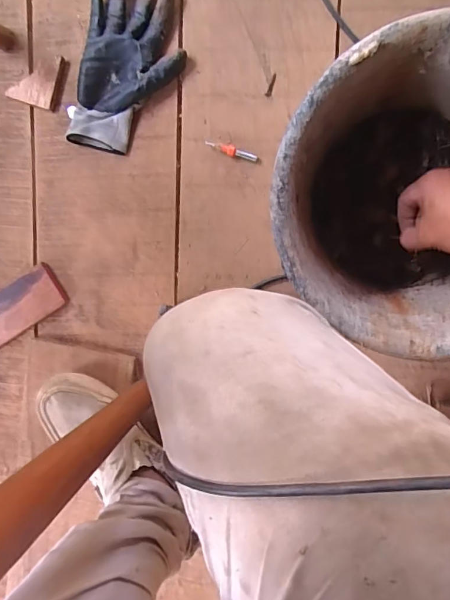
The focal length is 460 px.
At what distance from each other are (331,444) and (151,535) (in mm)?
315

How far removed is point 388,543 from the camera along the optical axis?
10.02 inches

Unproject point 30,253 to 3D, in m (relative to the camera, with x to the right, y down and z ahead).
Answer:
(-0.265, -0.063, 0.628)

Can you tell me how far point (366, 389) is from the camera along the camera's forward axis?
0.948ft

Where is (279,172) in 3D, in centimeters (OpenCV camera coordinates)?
(4.6, -10.7, 37.7)

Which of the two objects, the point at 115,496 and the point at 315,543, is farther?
the point at 115,496

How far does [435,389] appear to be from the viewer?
0.575m

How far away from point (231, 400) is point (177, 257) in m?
0.342

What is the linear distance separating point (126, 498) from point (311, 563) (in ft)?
1.031

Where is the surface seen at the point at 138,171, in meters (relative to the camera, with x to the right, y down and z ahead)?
(-0.112, -0.168, 0.591)

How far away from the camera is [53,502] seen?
0.306 metres

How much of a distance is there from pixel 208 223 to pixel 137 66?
0.212 m

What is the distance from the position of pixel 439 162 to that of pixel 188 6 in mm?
358

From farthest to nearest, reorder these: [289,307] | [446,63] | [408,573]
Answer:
[446,63] → [289,307] → [408,573]

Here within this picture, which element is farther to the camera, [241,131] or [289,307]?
[241,131]

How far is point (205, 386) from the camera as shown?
295 mm

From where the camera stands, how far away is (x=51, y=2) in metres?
0.570

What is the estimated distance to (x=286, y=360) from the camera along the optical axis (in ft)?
0.959

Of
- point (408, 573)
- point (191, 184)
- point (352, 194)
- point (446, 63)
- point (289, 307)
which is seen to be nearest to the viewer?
point (408, 573)

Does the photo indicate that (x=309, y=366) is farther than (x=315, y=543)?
Yes

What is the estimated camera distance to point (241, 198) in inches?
22.81

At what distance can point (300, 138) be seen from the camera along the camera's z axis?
374 mm

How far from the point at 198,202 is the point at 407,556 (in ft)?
1.463
